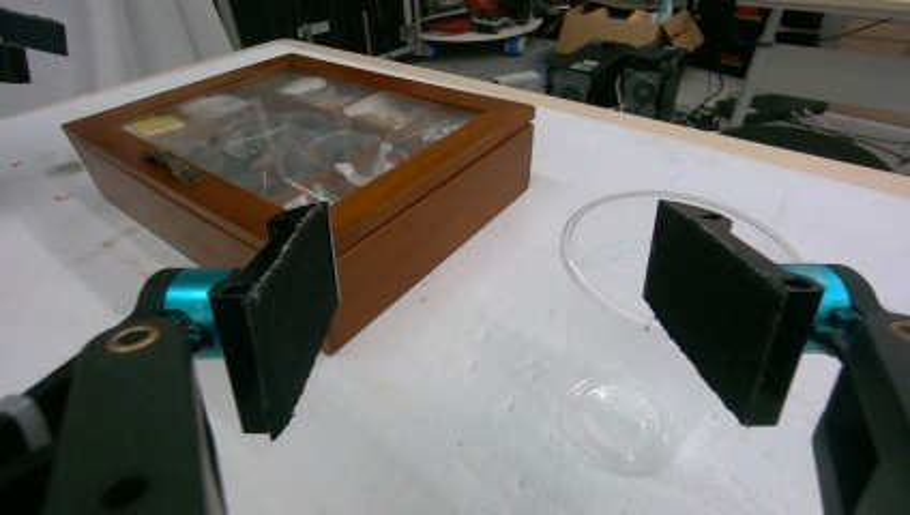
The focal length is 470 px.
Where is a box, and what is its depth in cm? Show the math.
Position in the image: (295, 131)
Edge pixels: (77, 151), (469, 237)
Size in pixels = √((469 − 77)² + (237 − 151)²) = 401 px
True size ≈ 27.6 cm
Depth = focal length × true size / size in pixels = 470 × 27.6 / 401 = 32.3 cm
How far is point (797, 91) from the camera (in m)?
1.460
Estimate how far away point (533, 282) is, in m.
0.269
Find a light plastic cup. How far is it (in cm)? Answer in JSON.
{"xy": [640, 400], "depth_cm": 20.3}
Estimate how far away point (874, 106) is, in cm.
138.9
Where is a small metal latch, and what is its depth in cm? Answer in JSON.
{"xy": [159, 155], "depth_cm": 26.6}
